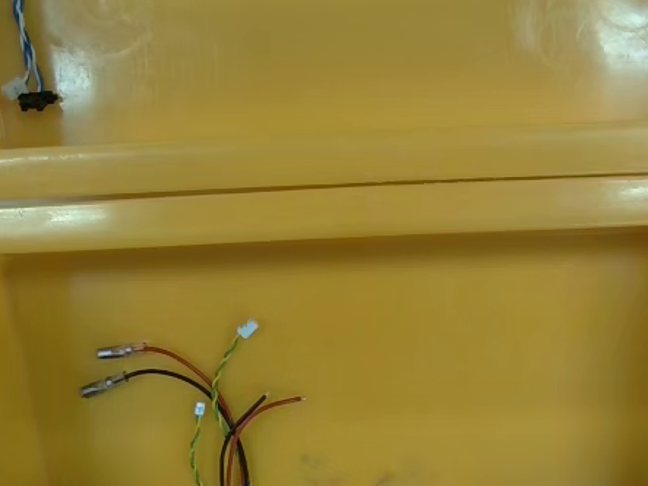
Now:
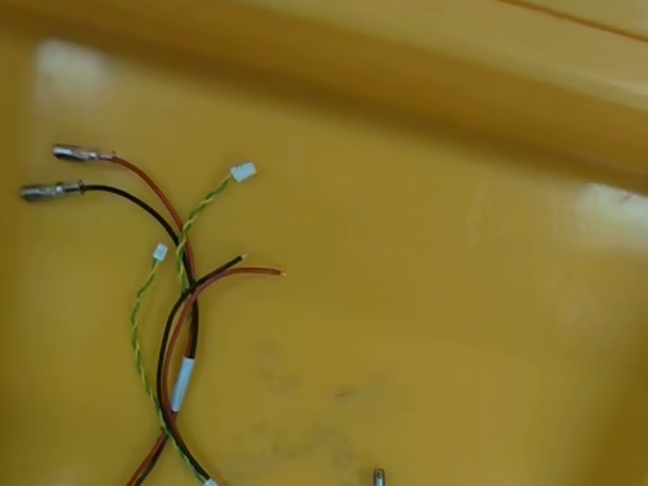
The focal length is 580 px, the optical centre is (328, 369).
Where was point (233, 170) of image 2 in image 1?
[239, 330]
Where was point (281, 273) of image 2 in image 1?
[302, 398]
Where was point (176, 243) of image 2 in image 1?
[210, 398]
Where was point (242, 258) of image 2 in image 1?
[266, 396]
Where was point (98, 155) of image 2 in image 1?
[132, 349]
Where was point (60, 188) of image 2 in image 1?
[110, 381]
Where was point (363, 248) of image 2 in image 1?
[363, 360]
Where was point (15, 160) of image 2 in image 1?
[70, 368]
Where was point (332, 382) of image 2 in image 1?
[369, 474]
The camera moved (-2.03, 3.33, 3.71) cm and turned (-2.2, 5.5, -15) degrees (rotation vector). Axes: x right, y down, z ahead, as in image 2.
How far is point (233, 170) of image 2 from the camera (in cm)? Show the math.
In image 1: (239, 330)
Lens distortion: small
With the camera's turn undone = (239, 330) rotated by (2.2, -5.5, 15) degrees = (198, 277)
Parallax in y = 277 - 170 = 107 px
Pixels from centre = 277 - 369 = -92 px
Depth = (focal length × move down - pixels from centre × move ahead) / parallax = (580 × 3.33 - (-92) × 3.71) / 107 = (1931.4 - (-341.32)) / 107 = 2272.72 / 107 = 21.2 cm
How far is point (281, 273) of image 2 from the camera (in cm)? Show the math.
In image 1: (302, 398)
Lens distortion: small
With the camera's turn undone = (302, 398) rotated by (2.2, -5.5, 15) degrees = (243, 361)
Parallax in y = 361 - 273 = 88 px
Pixels from centre = 361 - 369 = -8 px
Depth = (focal length × move down - pixels from centre × move ahead) / parallax = (580 × 3.33 - (-8) × 3.71) / 88 = (1931.4 - (-29.68)) / 88 = 1961.08 / 88 = 22.3 cm
